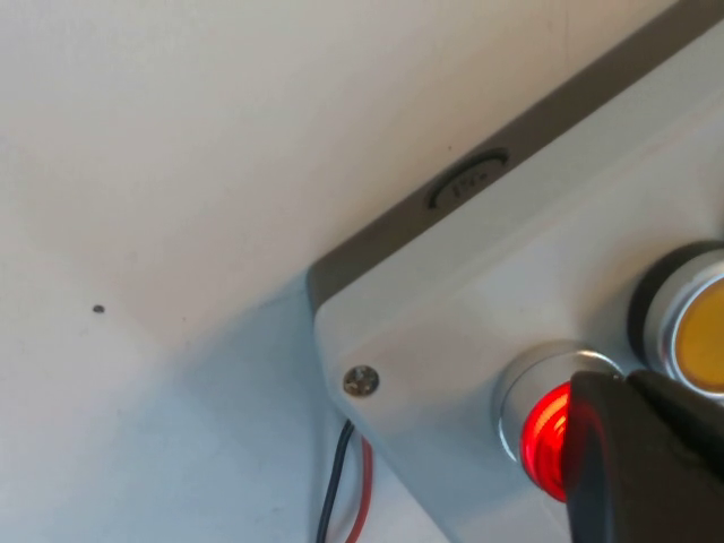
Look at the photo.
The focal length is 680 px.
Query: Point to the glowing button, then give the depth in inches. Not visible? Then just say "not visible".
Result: <545, 439>, 5 inches
